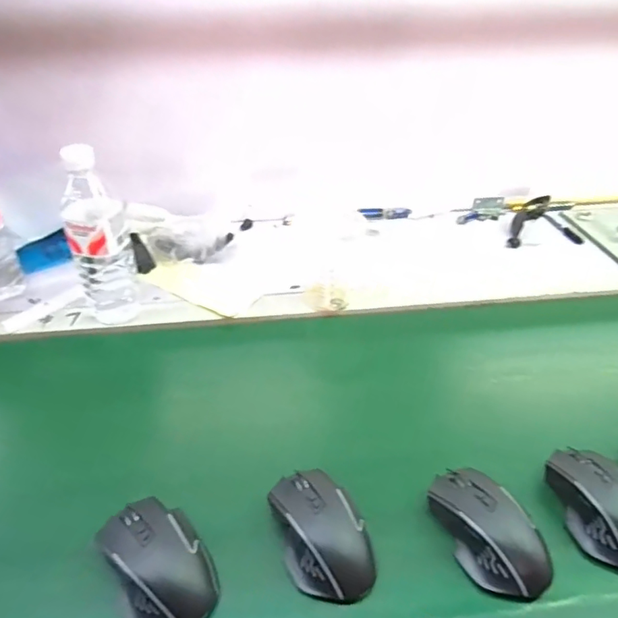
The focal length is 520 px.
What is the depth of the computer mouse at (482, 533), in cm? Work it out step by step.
Edges: (447, 470), (533, 599)
Actual size ≈ 13.4 cm
Size in the image = √((533 - 447)² + (599 - 470)²) = 155 px
Depth = focal length · actual size / size in the image = 520 · 13.4 / 155 = 45.0 cm
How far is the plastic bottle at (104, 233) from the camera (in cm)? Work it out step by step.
Edges: (74, 144), (119, 323)
Actual size ≈ 23.0 cm
Size in the image = √((119 - 74)² + (323 - 144)²) = 185 px
Depth = focal length · actual size / size in the image = 520 · 23.0 / 185 = 64.6 cm
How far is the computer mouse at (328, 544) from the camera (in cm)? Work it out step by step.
Edges: (304, 470), (342, 603)
Actual size ≈ 11.9 cm
Size in the image = √((342 - 304)² + (603 - 470)²) = 138 px
Depth = focal length · actual size / size in the image = 520 · 11.9 / 138 = 44.8 cm
